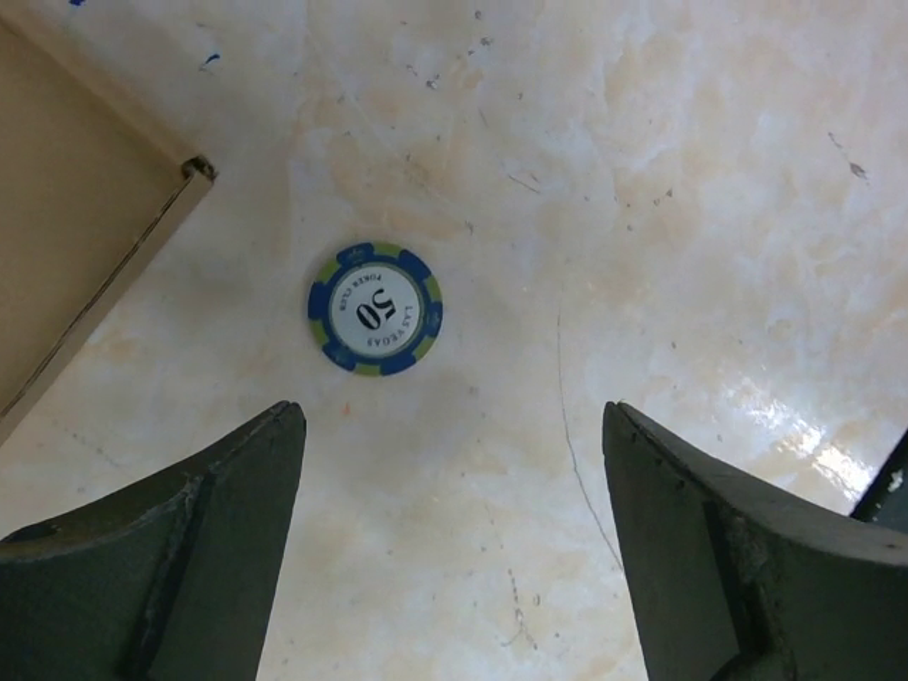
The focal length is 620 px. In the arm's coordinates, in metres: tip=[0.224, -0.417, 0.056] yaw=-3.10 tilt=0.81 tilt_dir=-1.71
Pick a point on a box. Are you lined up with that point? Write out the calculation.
Box: pixel (21, 187)
Spot straight below the gripper: (426, 392)
Gap right in the image ≈ -0.107 m
Gap up in the image ≈ 0.057 m
Image right, in the arm's axes = (cos(yaw), sin(yaw)) = (cos(-3.10), sin(-3.10)) = (-0.999, -0.042)
Image up, in the arm's axes = (-sin(yaw), cos(yaw)) = (0.042, -0.999)
Move = gap right · image right + gap up · image up = -0.107 · (-0.999, -0.042) + 0.057 · (0.042, -0.999) = (0.109, -0.052) m
New position = tip + move = (0.224, -0.417) + (0.109, -0.052) = (0.333, -0.469) m
Distance to move = √(0.109² + (-0.052)²) = 0.121 m
Lined up (within 0.02 m)? 0.121 ≥ 0.02, so no
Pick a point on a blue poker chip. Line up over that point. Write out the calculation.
Blue poker chip: pixel (376, 291)
Spot straight below the gripper: (426, 392)
Gap right in the image ≈ -0.016 m
Gap up in the image ≈ 0.031 m
Image right, in the arm's axes = (cos(yaw), sin(yaw)) = (cos(-3.10), sin(-3.10)) = (-0.999, -0.042)
Image up, in the arm's axes = (-sin(yaw), cos(yaw)) = (0.042, -0.999)
Move = gap right · image right + gap up · image up = -0.016 · (-0.999, -0.042) + 0.031 · (0.042, -0.999) = (0.017, -0.030) m
New position = tip + move = (0.224, -0.417) + (0.017, -0.030) = (0.241, -0.447) m
Distance to move = √(0.017² + (-0.030)²) = 0.034 m
Lined up before the move (within 0.02 m)? 0.034 ≥ 0.02, so no
